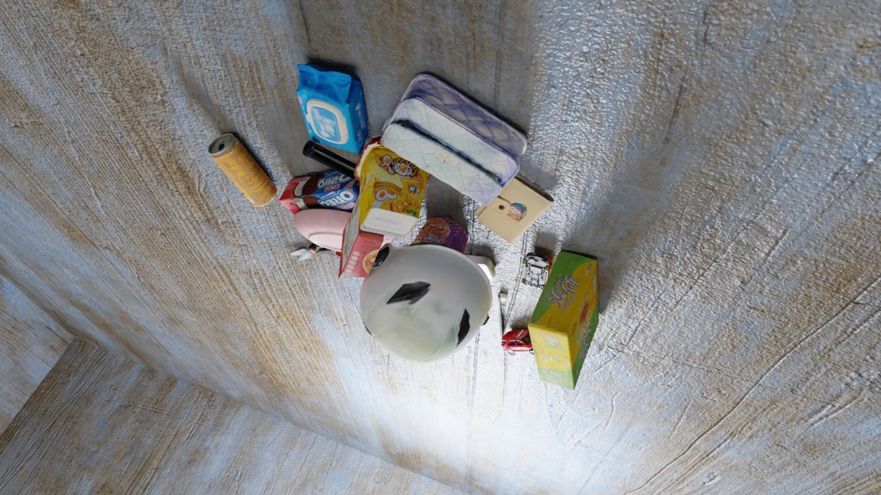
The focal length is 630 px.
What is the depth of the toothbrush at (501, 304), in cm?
132.9
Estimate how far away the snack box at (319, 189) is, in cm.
114.3
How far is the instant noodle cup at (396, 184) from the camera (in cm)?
98.2
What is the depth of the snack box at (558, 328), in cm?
110.2
